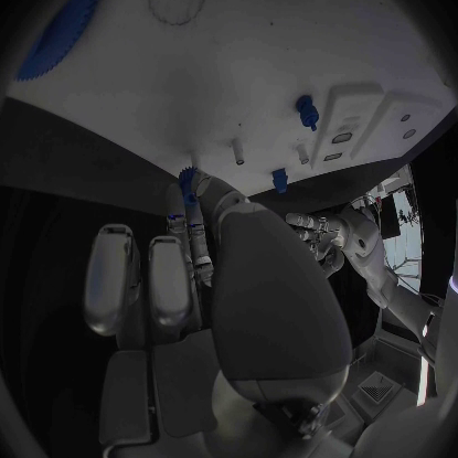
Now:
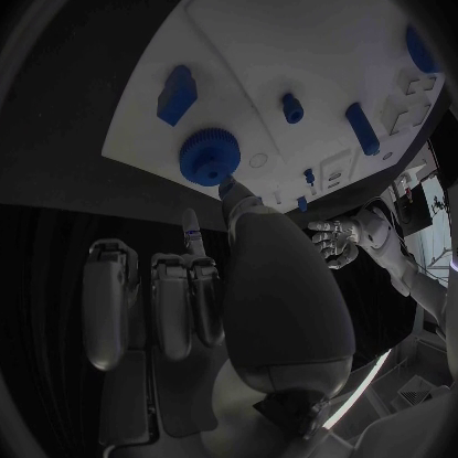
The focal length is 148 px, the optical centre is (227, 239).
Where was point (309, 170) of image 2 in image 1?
[308, 100]
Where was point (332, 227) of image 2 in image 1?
[316, 225]
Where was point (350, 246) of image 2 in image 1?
[336, 252]
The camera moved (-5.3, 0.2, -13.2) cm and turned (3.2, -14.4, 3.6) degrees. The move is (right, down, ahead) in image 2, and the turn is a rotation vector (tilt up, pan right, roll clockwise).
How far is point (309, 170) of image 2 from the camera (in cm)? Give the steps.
Same point in image 1: (308, 100)
Lens distortion: too large to triangulate
Depth ≈ 20.3 cm
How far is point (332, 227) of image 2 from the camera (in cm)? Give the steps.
Same point in image 1: (316, 225)
Lens distortion: too large to triangulate
Depth ≈ 33.7 cm
